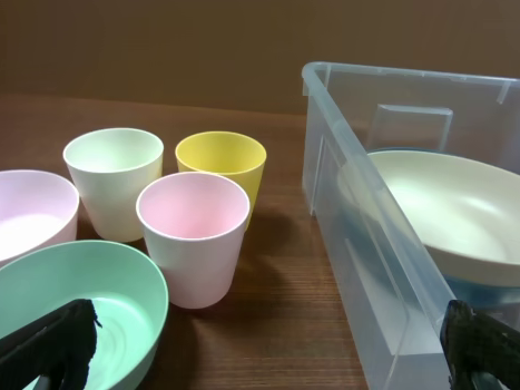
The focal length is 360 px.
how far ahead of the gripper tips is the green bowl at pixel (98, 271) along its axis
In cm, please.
~13.8 cm

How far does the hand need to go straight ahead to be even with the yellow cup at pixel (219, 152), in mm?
~250 mm

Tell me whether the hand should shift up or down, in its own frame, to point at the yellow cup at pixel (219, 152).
Down

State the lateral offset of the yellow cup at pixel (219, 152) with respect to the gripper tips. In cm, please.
4.9 cm left

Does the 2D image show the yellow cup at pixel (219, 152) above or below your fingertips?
Above

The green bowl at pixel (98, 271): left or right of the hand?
Left

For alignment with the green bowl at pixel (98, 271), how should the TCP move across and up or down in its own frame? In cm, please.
12.6 cm left, then 9.6 cm down

